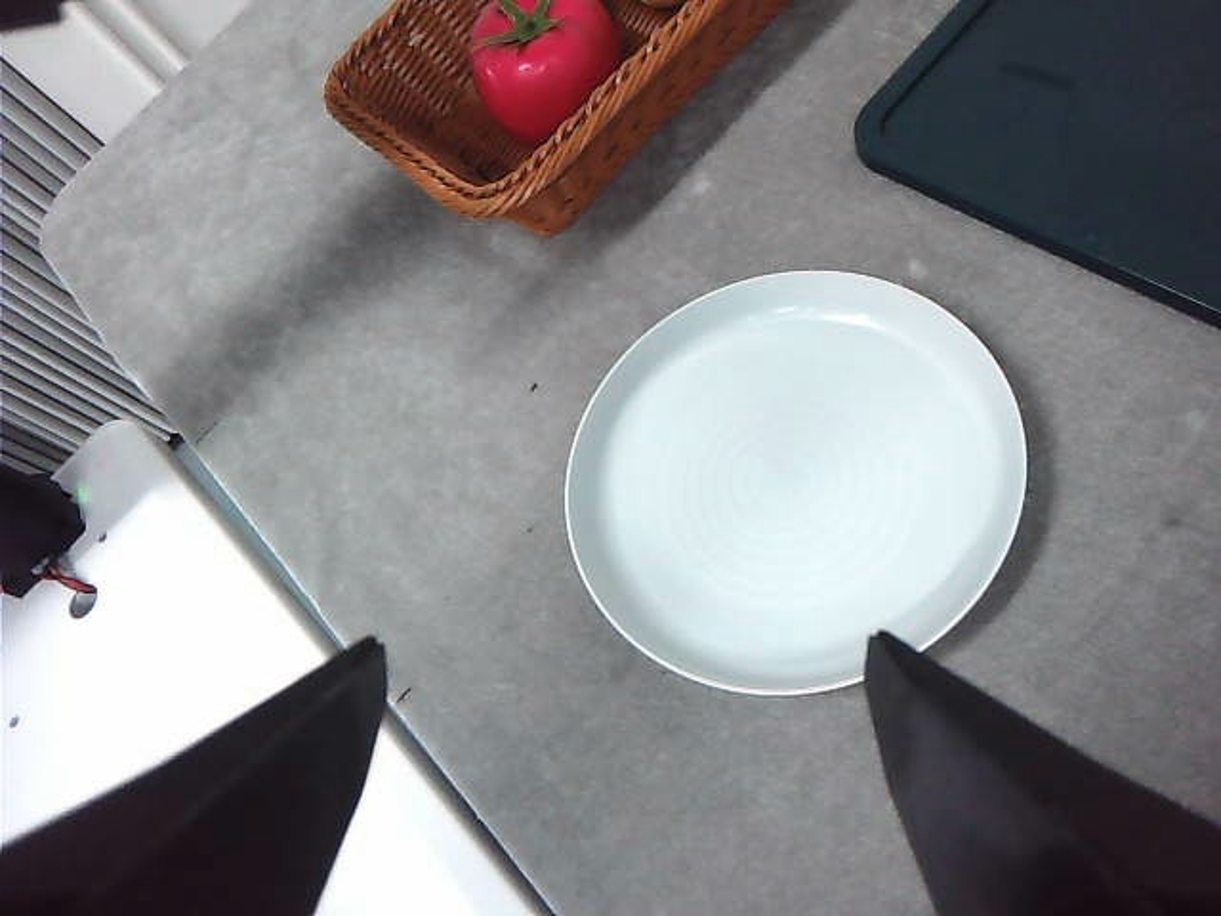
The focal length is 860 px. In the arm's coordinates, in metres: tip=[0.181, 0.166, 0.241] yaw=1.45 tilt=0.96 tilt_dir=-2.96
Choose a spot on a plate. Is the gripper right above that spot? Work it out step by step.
Plate: pixel (794, 485)
Going straight down, the gripper lands at: (864, 836)
Error right in the image ~ -0.010 m
Error up in the image ~ 0.133 m
Image right, in the arm's axes = (cos(yaw), sin(yaw)) = (cos(1.45), sin(1.45)) = (0.121, 0.993)
Image up, in the arm's axes = (-sin(yaw), cos(yaw)) = (-0.993, 0.121)
Move = error right * image right + error up * image up = -0.010 * (0.121, 0.993) + 0.133 * (-0.993, 0.121) = (-0.133, 0.006) m
Target = tip + move = (0.181, 0.166) + (-0.133, 0.006) = (0.048, 0.172) m
Length of the move = sqrt((-0.133)**2 + 0.006**2) = 0.133 m
Lined up (within 0.02 m)? 0.133 >= 0.02, so no
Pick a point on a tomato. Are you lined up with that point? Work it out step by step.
Tomato: pixel (540, 52)
Going straight down, the gripper lands at: (864, 836)
Error right in the image ~ -0.098 m
Error up in the image ~ 0.348 m
Image right, in the arm's axes = (cos(yaw), sin(yaw)) = (cos(1.45), sin(1.45)) = (0.121, 0.993)
Image up, in the arm's axes = (-sin(yaw), cos(yaw)) = (-0.993, 0.121)
Move = error right * image right + error up * image up = -0.098 * (0.121, 0.993) + 0.348 * (-0.993, 0.121) = (-0.357, -0.055) m
Target = tip + move = (0.181, 0.166) + (-0.357, -0.055) = (-0.176, 0.111) m
Length of the move = sqrt((-0.357)**2 + (-0.055)**2) = 0.361 m
Lined up (within 0.02 m)? 0.361 >= 0.02, so no
